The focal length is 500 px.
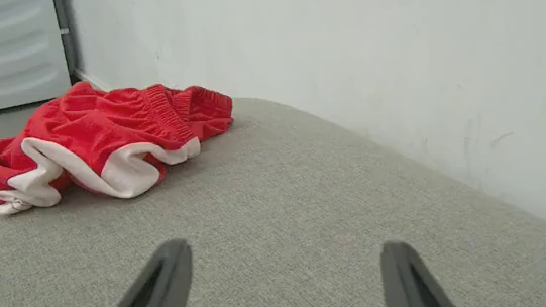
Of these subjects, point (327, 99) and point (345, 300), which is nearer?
point (345, 300)

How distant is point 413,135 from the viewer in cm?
63.3

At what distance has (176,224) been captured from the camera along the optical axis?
13.63 inches

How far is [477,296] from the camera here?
0.28 metres

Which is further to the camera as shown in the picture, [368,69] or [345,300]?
[368,69]

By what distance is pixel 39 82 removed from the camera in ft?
5.38

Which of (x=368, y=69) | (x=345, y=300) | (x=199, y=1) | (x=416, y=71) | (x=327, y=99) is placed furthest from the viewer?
(x=199, y=1)

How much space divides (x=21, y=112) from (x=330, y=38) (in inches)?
51.15

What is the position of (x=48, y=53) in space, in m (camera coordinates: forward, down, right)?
(1.621, -0.314, -0.707)

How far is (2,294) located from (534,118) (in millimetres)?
483

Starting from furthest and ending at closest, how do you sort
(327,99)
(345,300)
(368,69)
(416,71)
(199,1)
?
(199,1)
(327,99)
(368,69)
(416,71)
(345,300)

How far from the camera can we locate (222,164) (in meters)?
0.44

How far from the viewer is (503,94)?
1.698ft

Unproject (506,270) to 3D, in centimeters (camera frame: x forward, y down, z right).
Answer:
(30.8, 7.4, 14.8)

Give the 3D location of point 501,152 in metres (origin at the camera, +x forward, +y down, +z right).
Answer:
(0.536, 0.000, 0.247)

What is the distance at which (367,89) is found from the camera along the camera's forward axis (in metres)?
0.68

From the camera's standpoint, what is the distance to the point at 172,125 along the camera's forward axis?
41.7 centimetres

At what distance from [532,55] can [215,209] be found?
344 millimetres

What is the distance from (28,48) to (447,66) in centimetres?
141.1

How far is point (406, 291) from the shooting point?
0.09m

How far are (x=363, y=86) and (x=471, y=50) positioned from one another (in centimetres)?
17.2

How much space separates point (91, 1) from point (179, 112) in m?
1.17

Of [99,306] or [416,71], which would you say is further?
[416,71]
